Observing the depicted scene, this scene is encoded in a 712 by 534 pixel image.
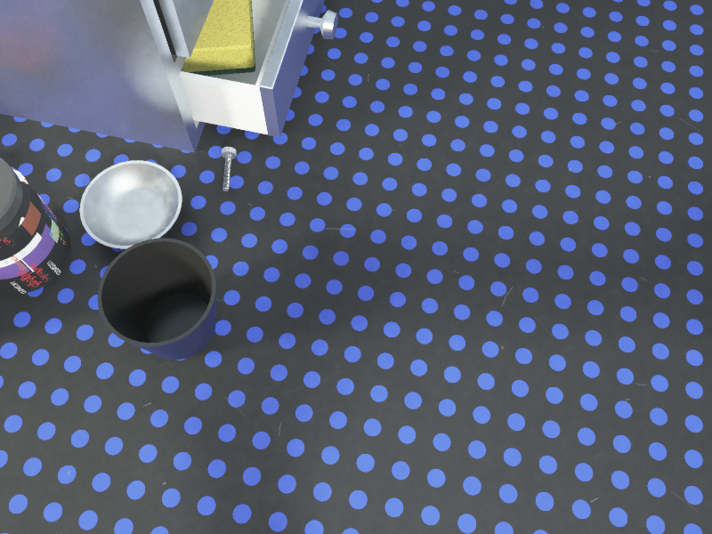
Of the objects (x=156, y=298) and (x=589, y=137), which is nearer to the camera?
(x=156, y=298)

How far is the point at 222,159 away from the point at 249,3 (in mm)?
165

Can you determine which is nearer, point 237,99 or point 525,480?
point 525,480

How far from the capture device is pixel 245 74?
2.288 ft

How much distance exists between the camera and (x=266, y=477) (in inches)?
21.86

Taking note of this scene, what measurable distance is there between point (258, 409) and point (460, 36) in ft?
1.47

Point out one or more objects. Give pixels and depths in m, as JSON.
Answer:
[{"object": "bolt", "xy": [228, 157], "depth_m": 0.668}, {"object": "bowl", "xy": [130, 204], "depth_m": 0.652}, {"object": "cup", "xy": [160, 298], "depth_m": 0.612}]

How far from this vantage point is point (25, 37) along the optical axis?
1.881 ft

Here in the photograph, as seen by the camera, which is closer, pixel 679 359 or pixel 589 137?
pixel 679 359

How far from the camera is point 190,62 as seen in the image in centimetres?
67.6

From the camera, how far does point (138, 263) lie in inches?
22.24

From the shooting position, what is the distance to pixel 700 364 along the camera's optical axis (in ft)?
1.96

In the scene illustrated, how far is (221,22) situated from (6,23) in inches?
7.64

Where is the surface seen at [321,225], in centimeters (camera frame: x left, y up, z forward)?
(3.2, 3.9, 64.9)

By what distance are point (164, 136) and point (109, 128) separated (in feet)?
0.19

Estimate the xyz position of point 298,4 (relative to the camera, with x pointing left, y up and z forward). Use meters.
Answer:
(0.053, 0.243, 0.641)

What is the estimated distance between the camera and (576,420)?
0.58 m

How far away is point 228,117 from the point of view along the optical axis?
2.163ft
